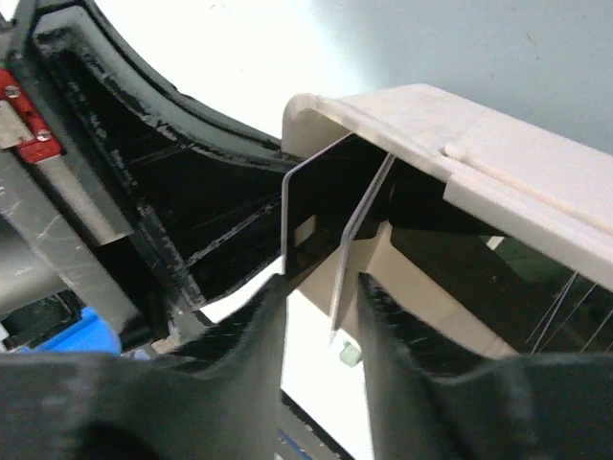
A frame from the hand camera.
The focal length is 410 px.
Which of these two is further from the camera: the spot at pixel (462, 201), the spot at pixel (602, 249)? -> spot at pixel (462, 201)
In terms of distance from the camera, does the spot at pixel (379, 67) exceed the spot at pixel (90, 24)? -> Yes.
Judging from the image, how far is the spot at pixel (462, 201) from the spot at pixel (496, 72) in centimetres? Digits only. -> 7.9
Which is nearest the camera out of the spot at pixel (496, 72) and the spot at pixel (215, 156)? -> spot at pixel (215, 156)
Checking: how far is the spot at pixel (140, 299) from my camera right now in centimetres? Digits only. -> 13.0
